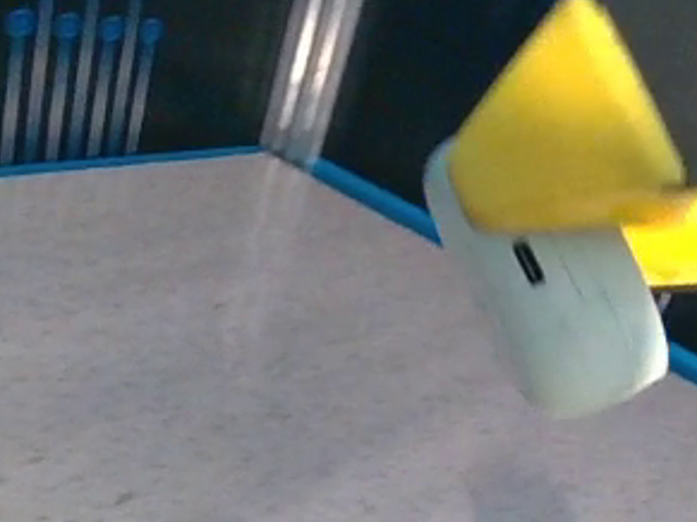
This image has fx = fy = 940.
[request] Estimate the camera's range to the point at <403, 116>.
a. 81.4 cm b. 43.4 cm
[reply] a
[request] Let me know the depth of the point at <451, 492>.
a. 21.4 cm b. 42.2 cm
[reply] b
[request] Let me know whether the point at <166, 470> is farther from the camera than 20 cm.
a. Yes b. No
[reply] a
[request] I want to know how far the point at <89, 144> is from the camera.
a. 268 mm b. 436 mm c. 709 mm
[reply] c
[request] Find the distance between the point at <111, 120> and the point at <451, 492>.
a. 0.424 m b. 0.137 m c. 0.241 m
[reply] a
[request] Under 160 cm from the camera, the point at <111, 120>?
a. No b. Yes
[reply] b
